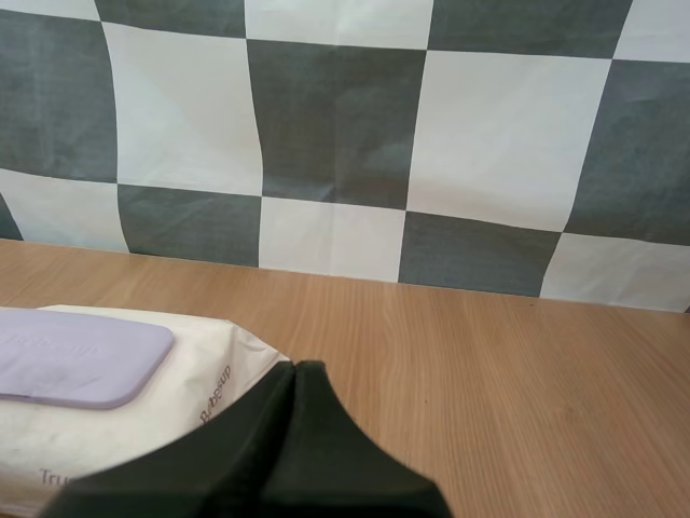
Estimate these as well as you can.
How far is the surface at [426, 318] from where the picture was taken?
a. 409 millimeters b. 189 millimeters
a
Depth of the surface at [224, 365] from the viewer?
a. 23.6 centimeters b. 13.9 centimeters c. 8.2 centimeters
a
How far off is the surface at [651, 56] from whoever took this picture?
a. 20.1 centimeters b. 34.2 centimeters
b
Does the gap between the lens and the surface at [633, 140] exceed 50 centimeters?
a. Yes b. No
b
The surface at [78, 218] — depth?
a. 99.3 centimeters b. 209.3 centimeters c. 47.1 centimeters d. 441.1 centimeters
c
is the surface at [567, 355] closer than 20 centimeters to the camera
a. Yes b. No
b
